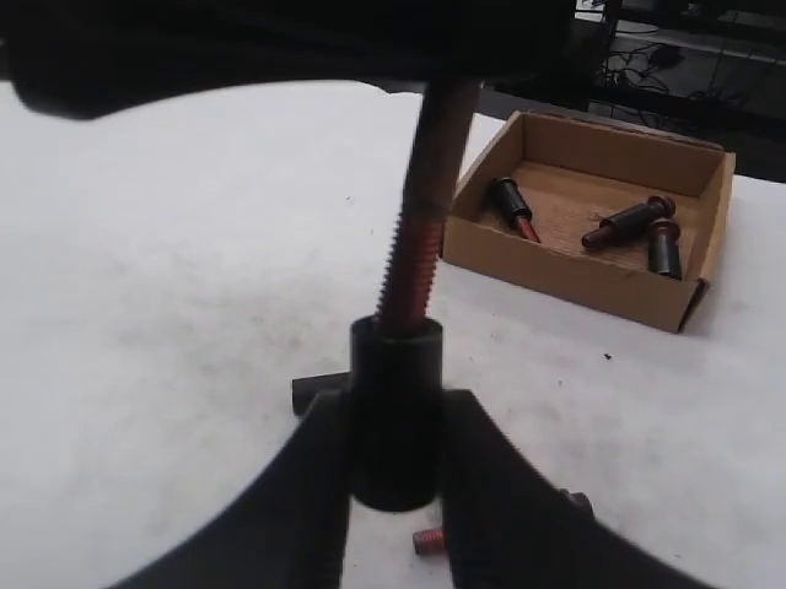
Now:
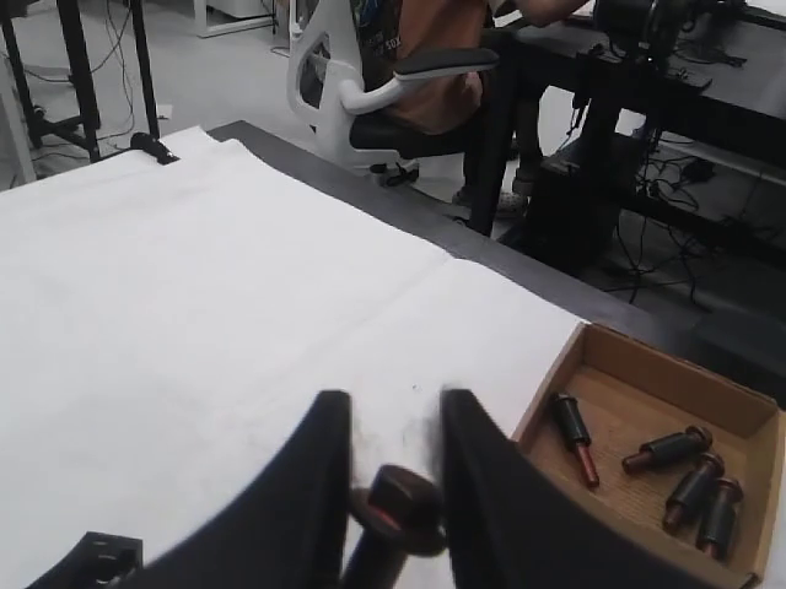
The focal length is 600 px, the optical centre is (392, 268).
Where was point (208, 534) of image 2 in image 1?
on the gripper
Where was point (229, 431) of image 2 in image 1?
[150, 254]
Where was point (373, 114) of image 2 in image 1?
hidden
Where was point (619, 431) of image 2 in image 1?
[564, 208]
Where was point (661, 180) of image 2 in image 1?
[628, 70]
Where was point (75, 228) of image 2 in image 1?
out of view
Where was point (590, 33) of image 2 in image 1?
out of view
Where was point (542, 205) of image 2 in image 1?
hidden
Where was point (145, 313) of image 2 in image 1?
[58, 171]
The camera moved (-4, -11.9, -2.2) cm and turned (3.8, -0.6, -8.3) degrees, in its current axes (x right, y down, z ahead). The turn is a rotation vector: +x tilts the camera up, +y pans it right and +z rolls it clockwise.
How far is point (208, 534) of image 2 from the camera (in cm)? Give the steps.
Match in image 1: it moves with the camera, so can't triangulate
Depth ≈ 7.1 cm
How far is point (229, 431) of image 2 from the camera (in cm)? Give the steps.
Match in image 1: (150, 254)
Lens distortion: small
Without the rotation = (150, 254) rotated by (-3.8, 0.6, 8.3) degrees = (159, 259)
Disparity in y = 259 − 431 = -172 px
Pixels from centre = 259 − 268 = -9 px
Depth = (focal length × move down − pixels from centre × move ahead) ÷ disparity = (600 × (-11.9) − (-9) × (-2.2)) ÷ (-172) = (-7140 − 19.8) ÷ (-172) = -7159.8 ÷ (-172) = 41.6 cm
